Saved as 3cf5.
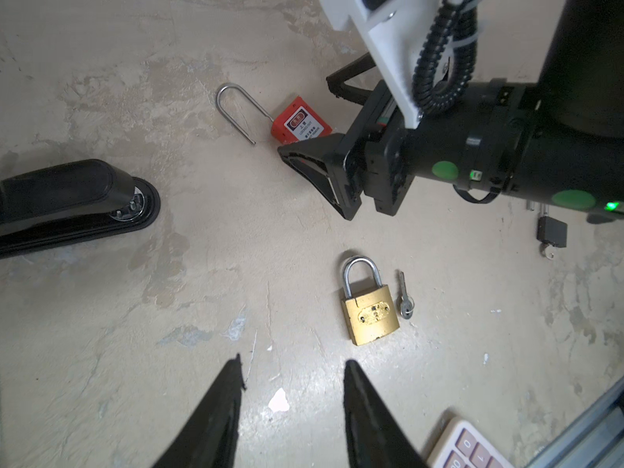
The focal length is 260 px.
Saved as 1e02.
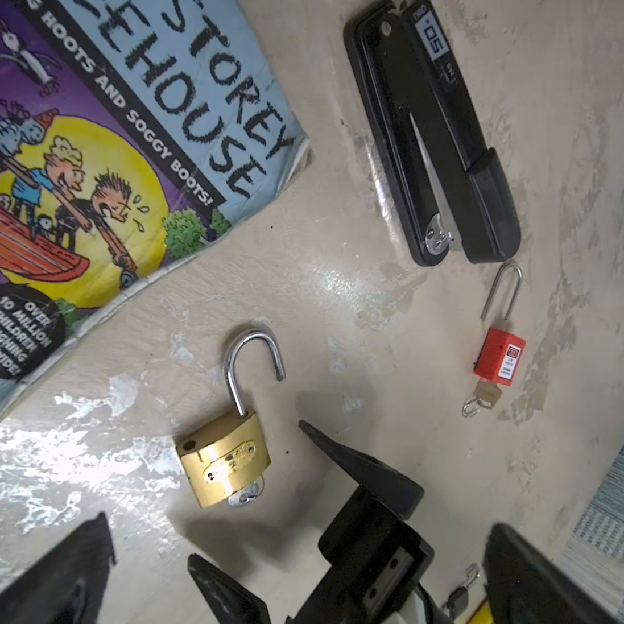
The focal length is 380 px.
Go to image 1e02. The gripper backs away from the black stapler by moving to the left.
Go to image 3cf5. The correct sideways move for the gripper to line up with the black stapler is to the left.
